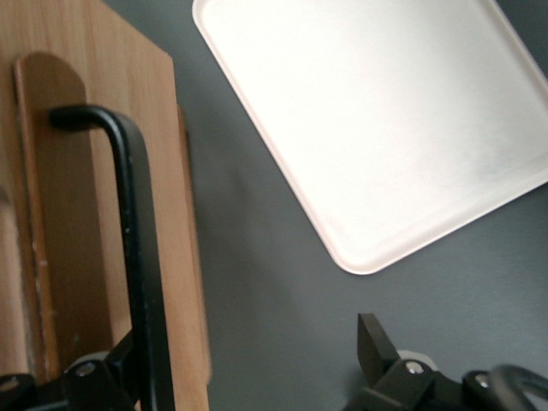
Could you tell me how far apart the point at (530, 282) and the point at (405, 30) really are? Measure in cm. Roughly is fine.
30 centimeters

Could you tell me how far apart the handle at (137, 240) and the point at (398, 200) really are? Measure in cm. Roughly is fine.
31 centimeters

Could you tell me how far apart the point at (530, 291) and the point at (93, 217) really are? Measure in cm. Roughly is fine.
41 centimeters

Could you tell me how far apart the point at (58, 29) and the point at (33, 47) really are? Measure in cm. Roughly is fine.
2 centimeters

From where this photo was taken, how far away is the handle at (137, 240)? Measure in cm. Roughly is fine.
12 centimeters

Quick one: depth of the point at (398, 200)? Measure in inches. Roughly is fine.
14 inches

